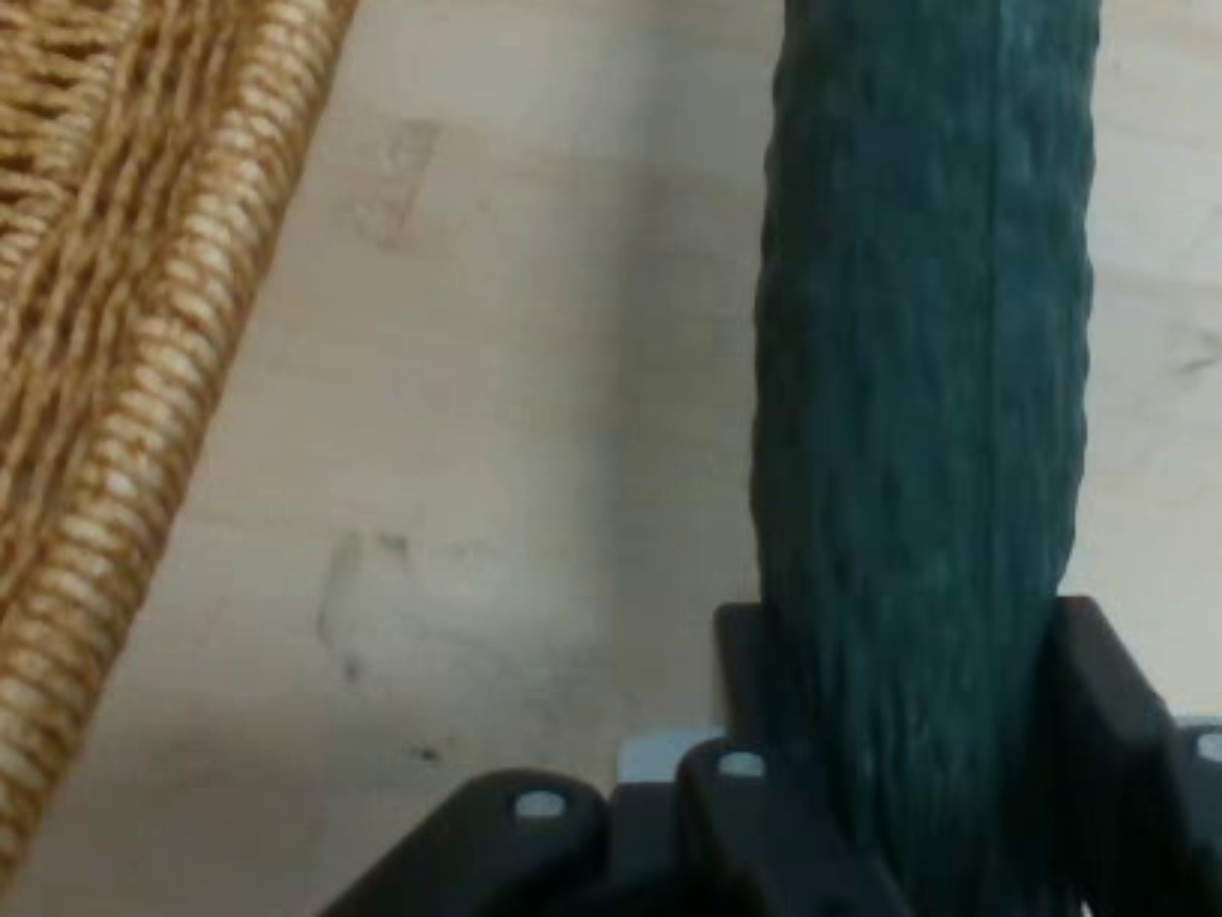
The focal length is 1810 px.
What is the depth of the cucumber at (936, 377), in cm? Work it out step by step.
Physical size ≈ 3.4 cm
Edge pixels: (756, 371), (1086, 382)
Apparent size = sqrt((1086 - 756)^2 + (382 - 371)^2) = 330 px
Distance = focal length * physical size / apparent size = 1810 * 3.4 / 330 = 18.6 cm
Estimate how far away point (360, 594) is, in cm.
25.3
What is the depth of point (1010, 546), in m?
0.18
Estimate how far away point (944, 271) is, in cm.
18.2
